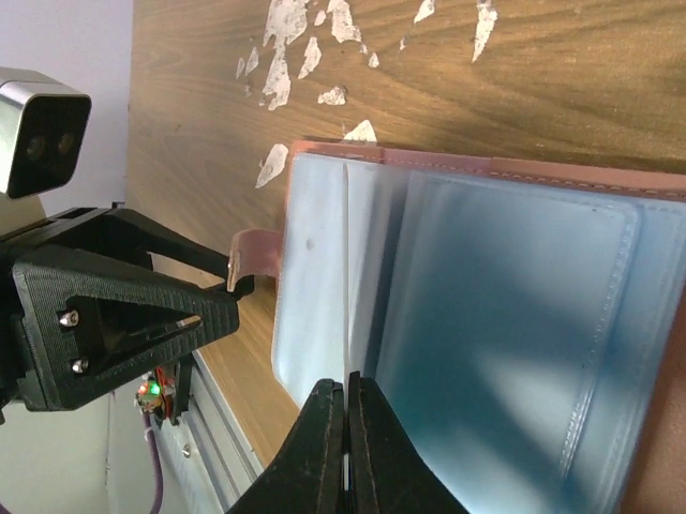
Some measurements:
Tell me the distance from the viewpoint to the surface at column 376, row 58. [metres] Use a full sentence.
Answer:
From the viewpoint of this photo, the surface at column 376, row 58 is 0.141 metres away.
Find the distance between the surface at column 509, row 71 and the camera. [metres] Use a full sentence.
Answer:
The camera is separated from the surface at column 509, row 71 by 0.101 metres.
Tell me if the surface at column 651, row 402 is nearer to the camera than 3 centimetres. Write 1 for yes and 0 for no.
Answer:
0
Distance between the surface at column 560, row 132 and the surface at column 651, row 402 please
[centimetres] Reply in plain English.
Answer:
Straight-line distance, the surface at column 560, row 132 to the surface at column 651, row 402: 5.7 centimetres.
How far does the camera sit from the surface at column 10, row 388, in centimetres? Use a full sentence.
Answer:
Measured from the camera, the surface at column 10, row 388 is 16.0 centimetres away.
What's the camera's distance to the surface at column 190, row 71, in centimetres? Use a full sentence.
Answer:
The surface at column 190, row 71 sits 31.5 centimetres from the camera.
